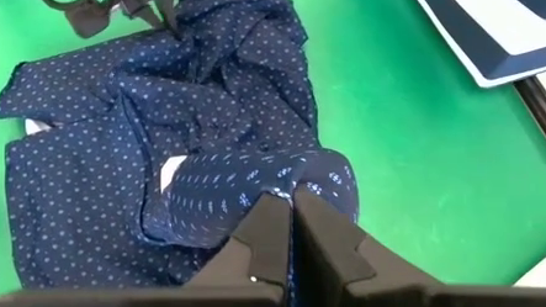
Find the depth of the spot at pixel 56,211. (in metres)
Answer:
0.460
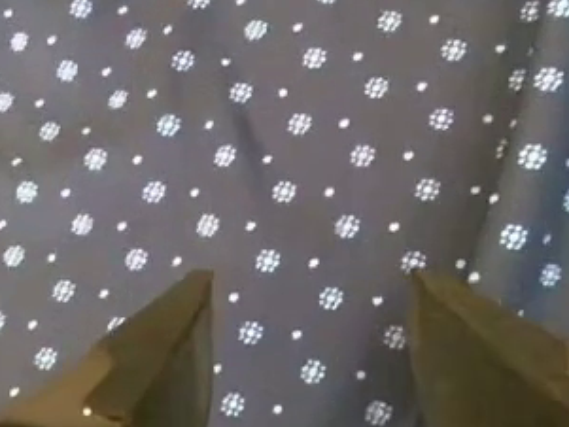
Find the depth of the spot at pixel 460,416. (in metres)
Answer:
0.091
